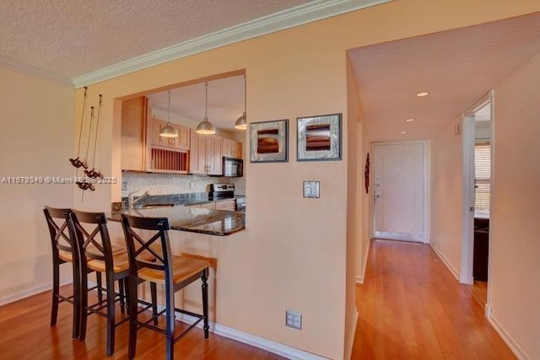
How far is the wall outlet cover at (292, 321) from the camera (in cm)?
178.3
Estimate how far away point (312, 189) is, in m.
1.713
